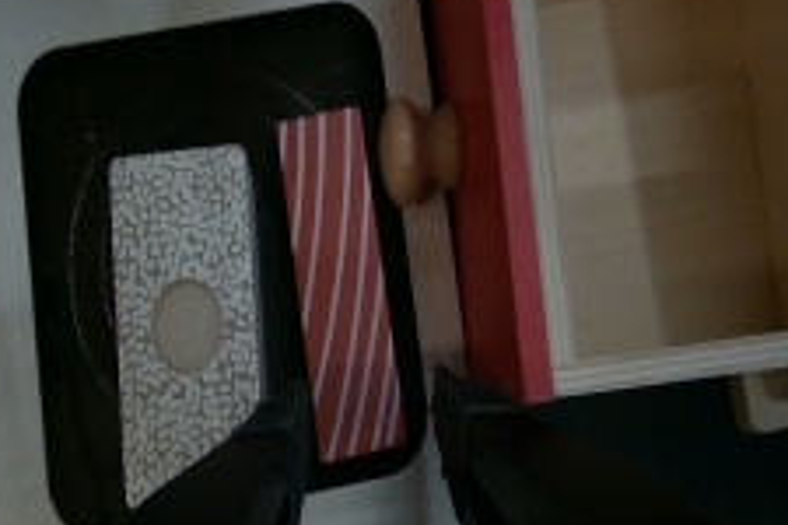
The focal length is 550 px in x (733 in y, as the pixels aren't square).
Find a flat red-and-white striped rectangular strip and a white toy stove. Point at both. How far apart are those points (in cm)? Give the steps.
Flat red-and-white striped rectangular strip: pixel (341, 285), depth ≈ 16.3 cm
White toy stove: pixel (19, 313), depth ≈ 16.8 cm
Offset across the image ≈ 9.9 cm
Depth offset = 16.8 - 16.3 = 0.5 cm
Distance = √(offset across the image² + depth offset²) = √(9.9² + 0.5²) = 9.9 cm
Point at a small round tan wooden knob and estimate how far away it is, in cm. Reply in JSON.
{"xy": [418, 145], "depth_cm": 15.9}
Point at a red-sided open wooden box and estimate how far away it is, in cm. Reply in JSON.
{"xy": [632, 155], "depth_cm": 20.1}
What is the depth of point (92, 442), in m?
0.17
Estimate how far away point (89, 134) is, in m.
0.18
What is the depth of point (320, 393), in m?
0.16
